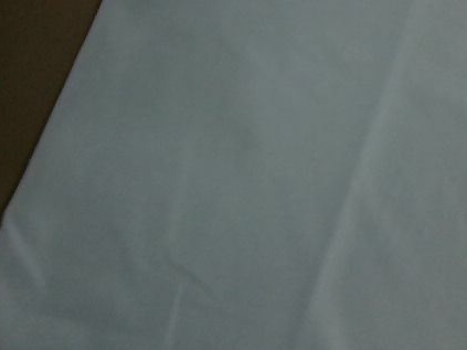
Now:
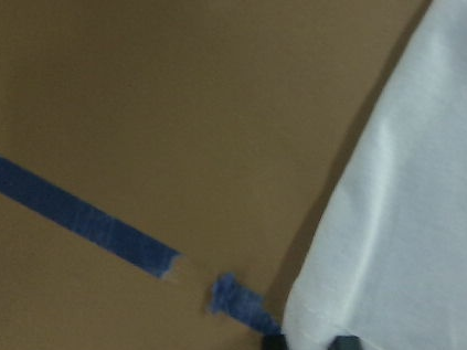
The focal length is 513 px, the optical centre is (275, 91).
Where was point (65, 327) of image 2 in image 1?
out of view
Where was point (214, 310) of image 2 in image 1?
out of view
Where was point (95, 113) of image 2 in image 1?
out of view
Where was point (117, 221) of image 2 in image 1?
out of view
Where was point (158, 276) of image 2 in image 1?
out of view
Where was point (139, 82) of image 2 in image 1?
out of view
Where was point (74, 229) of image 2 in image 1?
out of view
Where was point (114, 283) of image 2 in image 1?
out of view
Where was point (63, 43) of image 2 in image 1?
out of view
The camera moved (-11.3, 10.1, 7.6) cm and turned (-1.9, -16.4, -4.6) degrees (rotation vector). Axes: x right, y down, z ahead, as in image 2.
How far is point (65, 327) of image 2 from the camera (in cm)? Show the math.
In image 1: out of view, so can't triangulate
Depth ≈ 15.7 cm
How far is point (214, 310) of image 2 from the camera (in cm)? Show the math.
In image 1: out of view, so can't triangulate
Depth ≈ 15.7 cm
